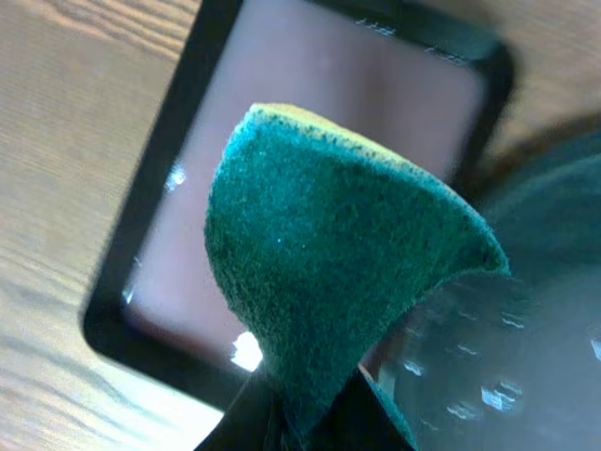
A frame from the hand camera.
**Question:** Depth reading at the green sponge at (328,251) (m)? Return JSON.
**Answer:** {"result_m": 0.06}

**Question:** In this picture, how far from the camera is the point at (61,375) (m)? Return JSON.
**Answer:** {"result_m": 0.30}

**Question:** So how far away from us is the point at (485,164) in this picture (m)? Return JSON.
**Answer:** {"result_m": 0.27}

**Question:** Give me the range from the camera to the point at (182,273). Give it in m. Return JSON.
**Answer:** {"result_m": 0.29}

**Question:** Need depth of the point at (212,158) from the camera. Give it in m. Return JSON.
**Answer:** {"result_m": 0.28}

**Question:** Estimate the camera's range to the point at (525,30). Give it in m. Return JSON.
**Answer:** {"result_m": 0.26}

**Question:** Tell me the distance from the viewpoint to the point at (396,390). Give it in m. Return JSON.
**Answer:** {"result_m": 0.28}

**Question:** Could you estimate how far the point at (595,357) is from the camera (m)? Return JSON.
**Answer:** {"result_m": 0.27}

